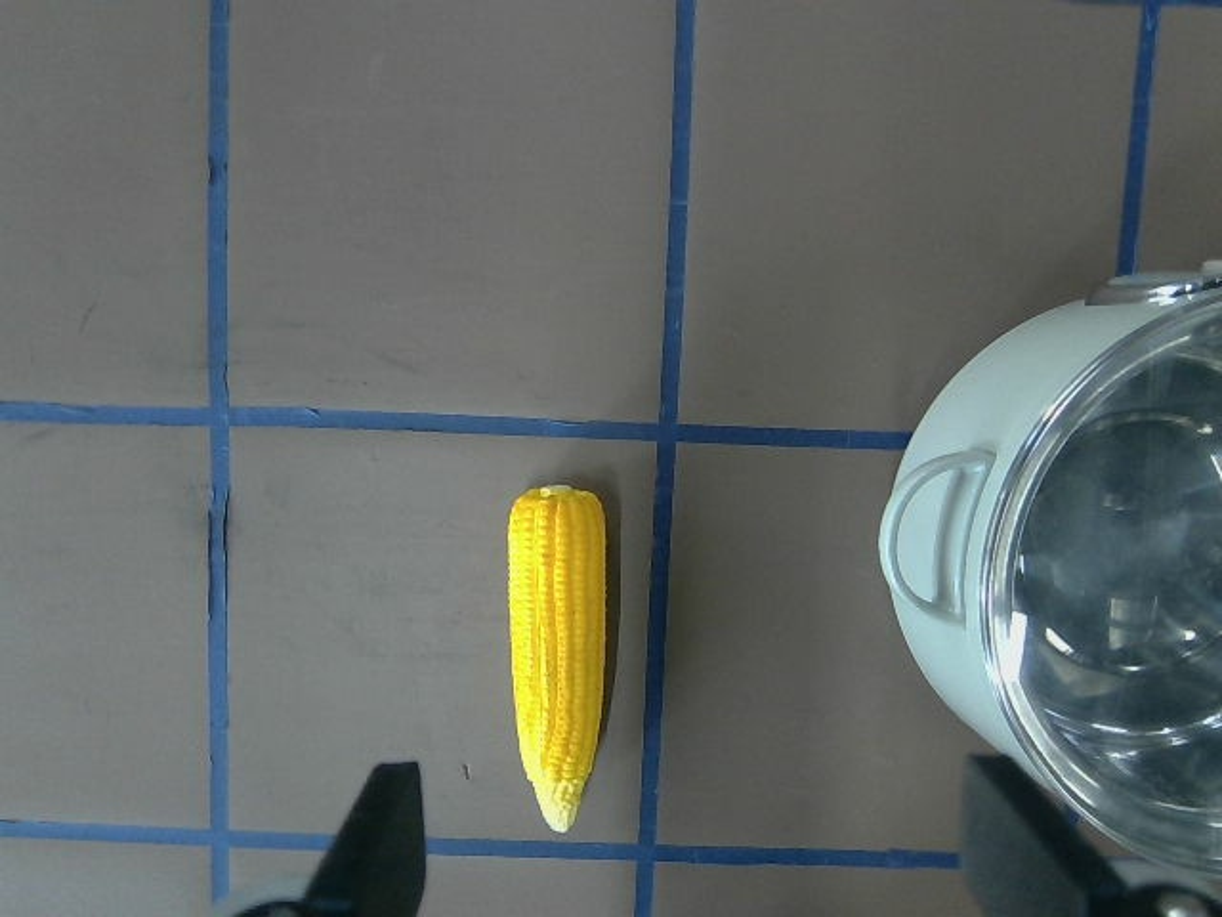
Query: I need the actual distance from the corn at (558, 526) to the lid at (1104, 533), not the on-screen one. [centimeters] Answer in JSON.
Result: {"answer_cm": 27.1}
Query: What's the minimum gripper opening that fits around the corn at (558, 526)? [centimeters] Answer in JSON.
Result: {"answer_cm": 4.6}
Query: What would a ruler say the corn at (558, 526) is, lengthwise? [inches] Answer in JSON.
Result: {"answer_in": 7.3}
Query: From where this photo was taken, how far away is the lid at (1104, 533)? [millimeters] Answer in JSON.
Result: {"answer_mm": 438}
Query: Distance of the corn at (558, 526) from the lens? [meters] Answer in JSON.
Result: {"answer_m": 0.434}
